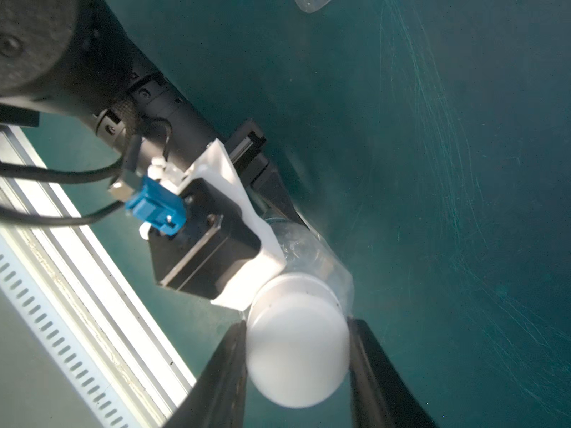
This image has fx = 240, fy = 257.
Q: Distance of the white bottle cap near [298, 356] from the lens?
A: 8.8 cm
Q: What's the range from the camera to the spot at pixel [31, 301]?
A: 28.4 cm
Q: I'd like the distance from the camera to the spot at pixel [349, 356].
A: 9.1 cm
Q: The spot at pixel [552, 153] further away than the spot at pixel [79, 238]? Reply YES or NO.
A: NO
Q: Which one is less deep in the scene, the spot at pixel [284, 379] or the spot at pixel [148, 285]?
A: the spot at pixel [284, 379]
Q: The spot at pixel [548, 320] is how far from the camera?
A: 25.4 cm
